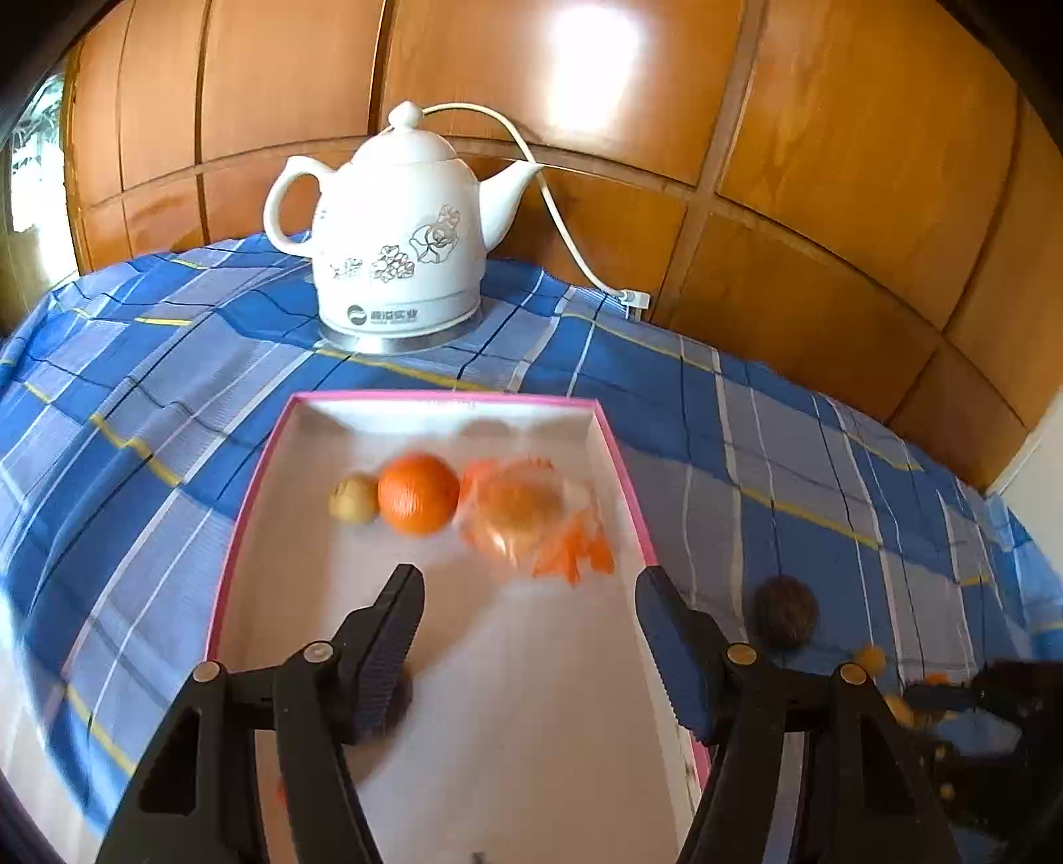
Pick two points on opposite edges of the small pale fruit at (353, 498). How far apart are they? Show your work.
Actual size ≈ 2.3 cm
Opposite edges: (353, 474), (353, 524)
Size in pixels = 524 - 474 = 50 px
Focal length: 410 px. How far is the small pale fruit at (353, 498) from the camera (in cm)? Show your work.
Depth = focal length × actual size / size in pixels = 410 × 2.3 / 50 = 18.9 cm
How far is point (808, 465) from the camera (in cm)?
30.5
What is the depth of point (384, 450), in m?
0.229
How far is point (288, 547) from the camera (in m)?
0.175
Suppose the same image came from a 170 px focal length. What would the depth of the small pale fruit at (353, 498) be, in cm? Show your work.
Depth = focal length × actual size / size in pixels = 170 × 2.3 / 50 = 7.8 cm
